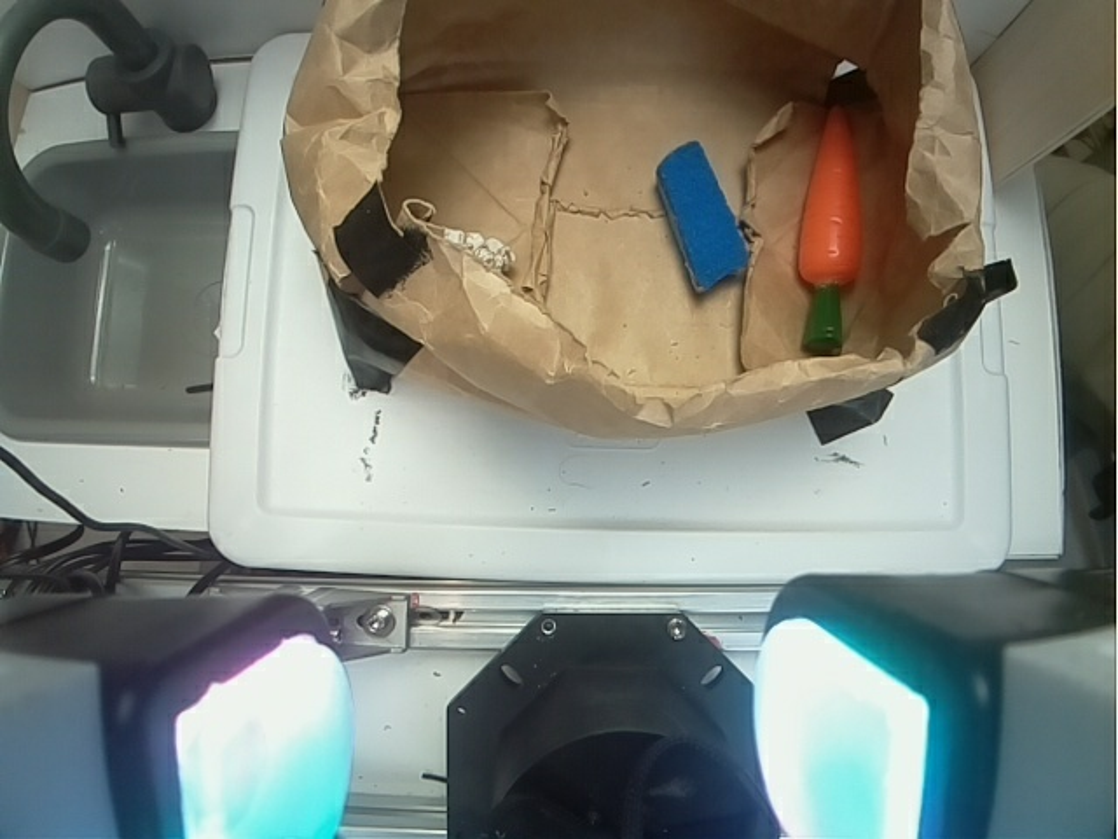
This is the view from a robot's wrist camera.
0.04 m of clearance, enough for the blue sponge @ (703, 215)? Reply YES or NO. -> YES
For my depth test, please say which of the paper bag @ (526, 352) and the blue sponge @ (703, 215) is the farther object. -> the blue sponge
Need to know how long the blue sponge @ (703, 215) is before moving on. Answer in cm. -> 7.2 cm
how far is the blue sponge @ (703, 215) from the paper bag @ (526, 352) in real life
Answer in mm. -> 162 mm
